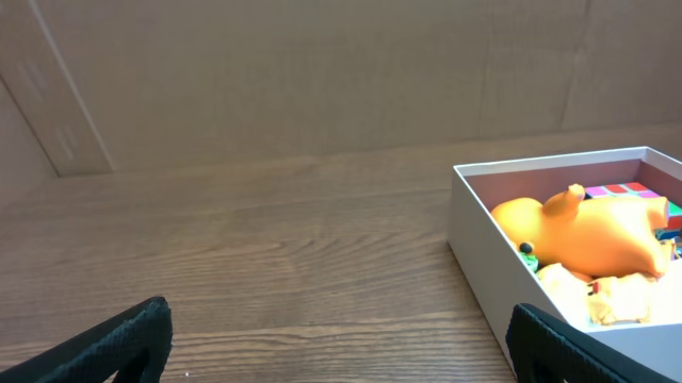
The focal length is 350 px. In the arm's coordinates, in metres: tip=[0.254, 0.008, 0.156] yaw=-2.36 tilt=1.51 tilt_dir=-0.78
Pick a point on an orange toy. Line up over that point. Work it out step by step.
Orange toy: at (590, 234)
Where the gripper would land: below the image
Gap right in the image ≈ 0.185 m
Gap up in the image ≈ 0.149 m
Image right, in the arm's axes = (cos(yaw), sin(yaw)) = (cos(-2.36), sin(-2.36)) = (-0.710, -0.704)
Image up, in the arm's axes = (-sin(yaw), cos(yaw)) = (0.704, -0.710)
Move = gap right × image right + gap up × image up = 0.185 × (-0.710, -0.704) + 0.149 × (0.704, -0.710) = (-0.026, -0.236) m
Target = tip + move = (0.254, 0.008) + (-0.026, -0.236) = (0.228, -0.228) m
Distance to move = √((-0.026)² + (-0.236)²) = 0.237 m
Lined up already (within 0.02 m)? 0.237 ≥ 0.02, so no
